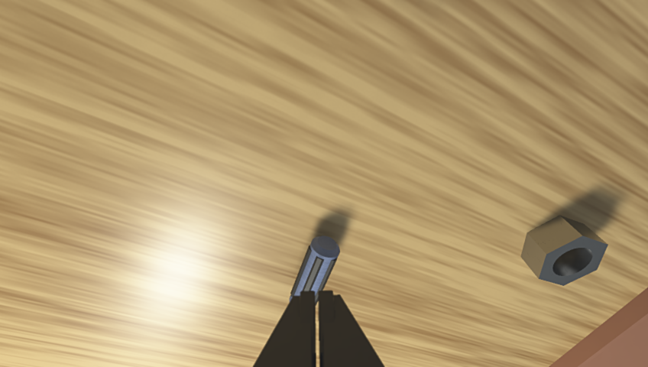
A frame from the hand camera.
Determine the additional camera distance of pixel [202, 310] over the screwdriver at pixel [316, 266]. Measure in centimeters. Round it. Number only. 4
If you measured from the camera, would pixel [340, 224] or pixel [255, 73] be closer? pixel [255, 73]
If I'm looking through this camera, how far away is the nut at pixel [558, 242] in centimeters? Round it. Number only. 21
